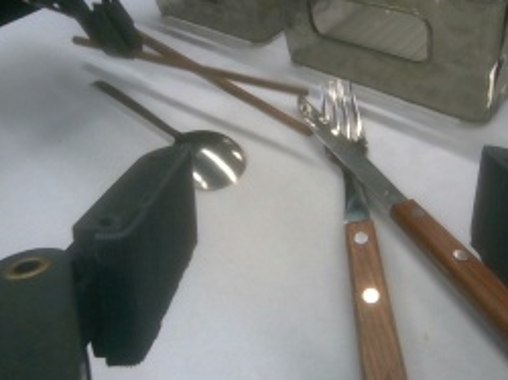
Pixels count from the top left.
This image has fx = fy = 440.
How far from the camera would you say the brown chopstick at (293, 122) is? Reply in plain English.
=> Approximately 27.5 centimetres.
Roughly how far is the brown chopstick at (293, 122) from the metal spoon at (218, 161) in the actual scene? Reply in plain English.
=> I'd say 5.2 centimetres.
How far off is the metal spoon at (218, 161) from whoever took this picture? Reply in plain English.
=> Maybe 26.2 centimetres.
